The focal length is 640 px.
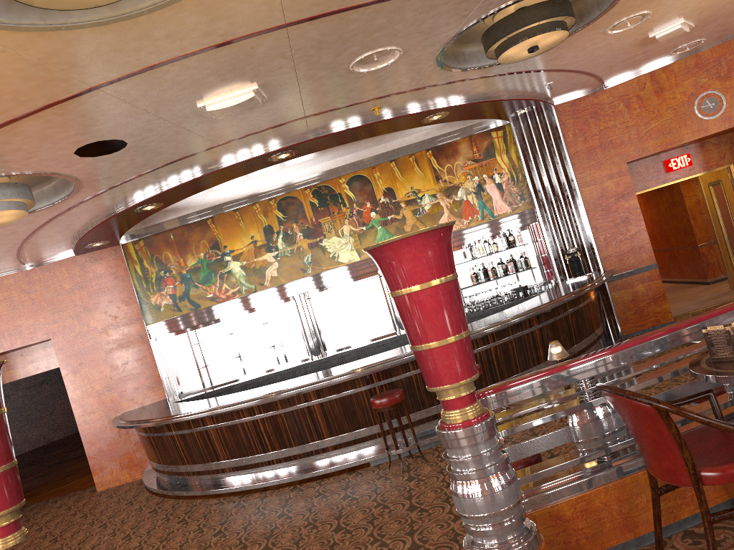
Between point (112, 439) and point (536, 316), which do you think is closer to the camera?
point (536, 316)

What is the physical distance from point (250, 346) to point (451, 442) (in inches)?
312

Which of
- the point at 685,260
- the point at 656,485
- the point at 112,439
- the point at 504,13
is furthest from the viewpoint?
the point at 685,260

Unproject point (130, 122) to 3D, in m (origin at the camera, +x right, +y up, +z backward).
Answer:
(-1.83, 1.25, -4.94)

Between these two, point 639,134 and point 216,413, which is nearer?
point 216,413

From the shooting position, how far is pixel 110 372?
968 cm

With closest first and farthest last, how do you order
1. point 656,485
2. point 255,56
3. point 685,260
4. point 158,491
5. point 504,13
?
point 656,485 → point 255,56 → point 504,13 → point 158,491 → point 685,260

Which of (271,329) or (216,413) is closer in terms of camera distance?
(216,413)

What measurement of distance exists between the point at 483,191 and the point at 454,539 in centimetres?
622

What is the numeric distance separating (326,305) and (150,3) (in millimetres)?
6925

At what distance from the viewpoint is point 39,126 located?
4.47 metres

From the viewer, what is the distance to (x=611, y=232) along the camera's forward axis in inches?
365

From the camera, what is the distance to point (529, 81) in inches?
297

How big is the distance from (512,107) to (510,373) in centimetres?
358

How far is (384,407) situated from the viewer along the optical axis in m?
6.21

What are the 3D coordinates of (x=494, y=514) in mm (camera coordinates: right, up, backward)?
(484, -874, -2406)

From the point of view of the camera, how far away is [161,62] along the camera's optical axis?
4.04m

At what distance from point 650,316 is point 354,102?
18.7ft

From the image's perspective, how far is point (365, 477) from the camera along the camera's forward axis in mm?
6423

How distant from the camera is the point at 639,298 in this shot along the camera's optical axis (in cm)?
926

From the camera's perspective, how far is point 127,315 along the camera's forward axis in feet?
32.2

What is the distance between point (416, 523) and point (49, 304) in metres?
7.28

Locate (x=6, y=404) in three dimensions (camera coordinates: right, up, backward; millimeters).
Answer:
(-10679, -3574, -18845)
